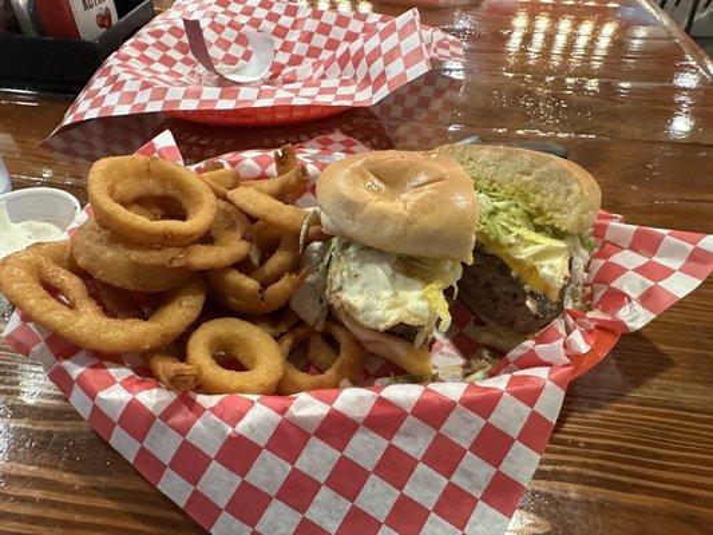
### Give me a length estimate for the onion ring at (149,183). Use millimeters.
Tip to tip, the onion ring at (149,183) measures about 70 millimeters.

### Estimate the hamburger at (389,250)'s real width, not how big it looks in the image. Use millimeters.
The real-world width of the hamburger at (389,250) is close to 110 millimeters.

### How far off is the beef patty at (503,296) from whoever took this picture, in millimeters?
The picture puts the beef patty at (503,296) at a depth of 545 millimeters.

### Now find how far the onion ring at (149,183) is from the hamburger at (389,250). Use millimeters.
The actual distance between the hamburger at (389,250) and the onion ring at (149,183) is close to 139 millimeters.

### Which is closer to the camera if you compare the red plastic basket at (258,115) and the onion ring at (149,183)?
Out of the red plastic basket at (258,115) and the onion ring at (149,183), closest to the camera is the onion ring.

